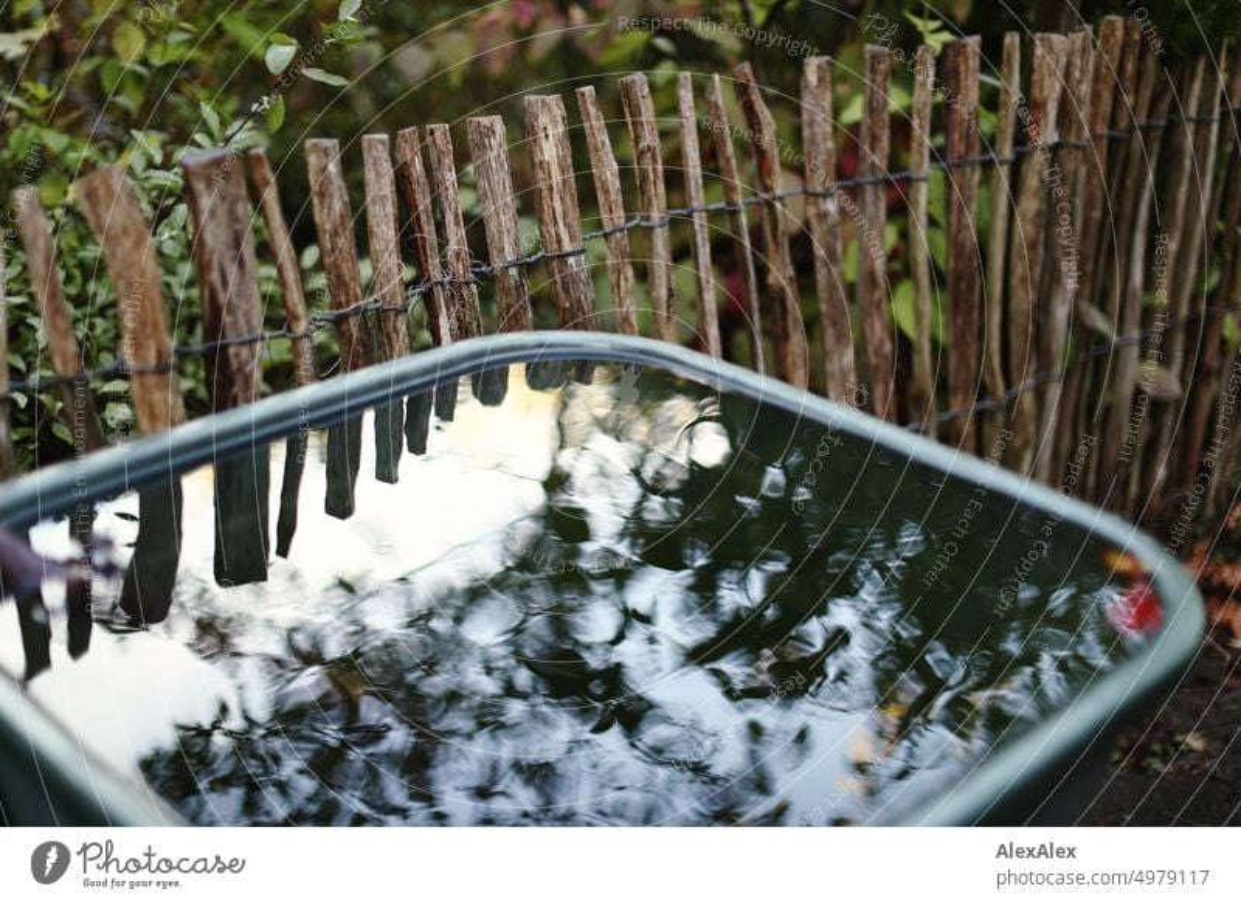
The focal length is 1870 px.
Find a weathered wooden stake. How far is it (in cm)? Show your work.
Pixel: (1128, 289)
Edges: (1113, 506), (1147, 47)
Span in pixels = sqrt((1147 - 1113)**2 + (506 - 47)**2) = 460 px
True span ~ 74.8 cm
Distance = focal length * true span / span in pixels = 1870 * 74.8 / 460 = 304.1 cm
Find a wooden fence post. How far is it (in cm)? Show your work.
Pixel: (1111, 238)
Edges: (1092, 498), (1125, 24)
Span in pixels = sqrt((1125 - 1092)**2 + (498 - 24)**2) = 475 px
True span ~ 75.2 cm
Distance = focal length * true span / span in pixels = 1870 * 75.2 / 475 = 296.1 cm
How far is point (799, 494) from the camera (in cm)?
204.8
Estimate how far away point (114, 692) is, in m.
1.757
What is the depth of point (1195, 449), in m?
3.199
